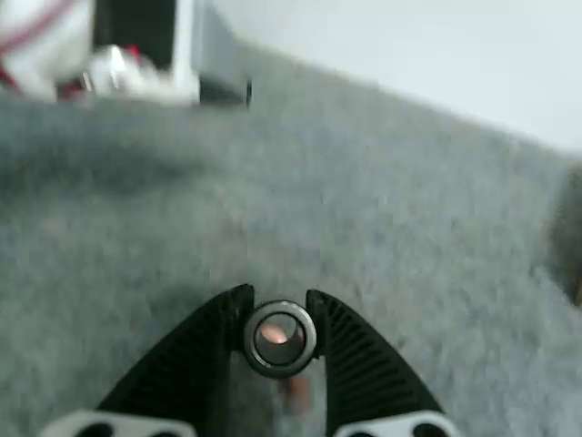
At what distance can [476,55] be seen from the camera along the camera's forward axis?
1.307 ft

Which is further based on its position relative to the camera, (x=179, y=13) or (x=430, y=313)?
(x=430, y=313)

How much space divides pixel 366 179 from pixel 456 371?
0.544 feet

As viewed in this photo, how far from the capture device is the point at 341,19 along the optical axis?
1.476ft

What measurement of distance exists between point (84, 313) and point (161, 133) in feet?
0.60

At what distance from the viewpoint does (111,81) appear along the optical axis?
110 mm

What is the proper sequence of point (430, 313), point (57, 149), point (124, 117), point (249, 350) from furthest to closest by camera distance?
point (124, 117)
point (57, 149)
point (430, 313)
point (249, 350)

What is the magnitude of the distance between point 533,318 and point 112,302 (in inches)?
9.52

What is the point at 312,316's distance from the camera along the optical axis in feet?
0.37

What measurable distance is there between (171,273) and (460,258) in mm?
187

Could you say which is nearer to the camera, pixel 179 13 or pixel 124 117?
pixel 179 13

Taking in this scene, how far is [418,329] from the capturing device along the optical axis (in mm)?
230

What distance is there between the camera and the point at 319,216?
29.3cm

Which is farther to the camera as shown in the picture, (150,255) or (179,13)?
(150,255)

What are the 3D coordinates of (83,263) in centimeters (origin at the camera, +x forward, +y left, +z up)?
(23.9, 12.7, -2.6)

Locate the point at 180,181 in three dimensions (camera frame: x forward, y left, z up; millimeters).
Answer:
(305, 90, 28)

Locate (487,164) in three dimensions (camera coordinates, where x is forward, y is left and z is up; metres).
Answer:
(0.370, -0.167, 0.049)

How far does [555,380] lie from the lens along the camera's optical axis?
0.708ft

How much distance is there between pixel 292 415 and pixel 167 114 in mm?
291

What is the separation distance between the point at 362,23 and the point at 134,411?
44.9 cm

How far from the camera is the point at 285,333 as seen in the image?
0.371ft

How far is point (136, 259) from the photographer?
246mm

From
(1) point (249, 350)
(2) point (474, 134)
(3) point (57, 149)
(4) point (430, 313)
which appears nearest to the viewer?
(1) point (249, 350)
